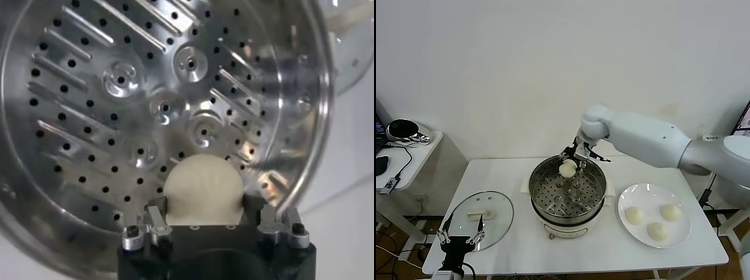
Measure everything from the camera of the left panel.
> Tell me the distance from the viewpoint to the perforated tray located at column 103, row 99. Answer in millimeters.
Approx. 238 mm
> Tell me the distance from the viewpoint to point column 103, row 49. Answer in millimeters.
Approx. 230 mm
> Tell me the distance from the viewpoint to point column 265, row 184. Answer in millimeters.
Approx. 283 mm
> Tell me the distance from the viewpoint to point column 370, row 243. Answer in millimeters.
Approx. 432 mm
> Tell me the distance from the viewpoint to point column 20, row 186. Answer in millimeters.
Approx. 210 mm
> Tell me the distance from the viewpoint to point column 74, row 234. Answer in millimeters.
Approx. 229 mm
